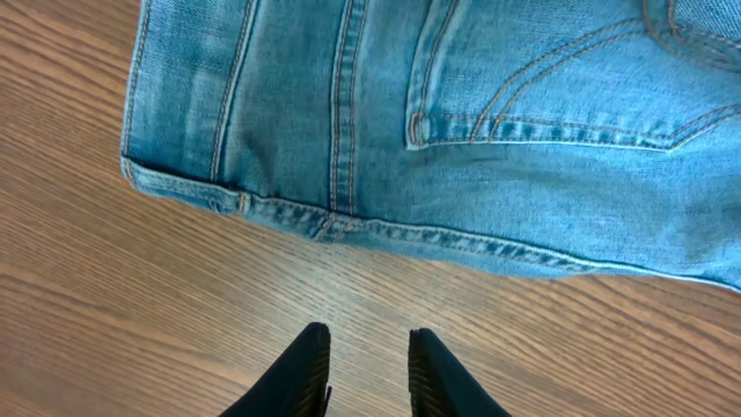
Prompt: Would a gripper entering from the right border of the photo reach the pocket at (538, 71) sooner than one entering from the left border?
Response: yes

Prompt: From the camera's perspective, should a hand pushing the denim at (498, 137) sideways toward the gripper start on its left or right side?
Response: right

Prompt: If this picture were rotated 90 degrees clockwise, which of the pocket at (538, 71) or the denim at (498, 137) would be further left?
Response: the denim

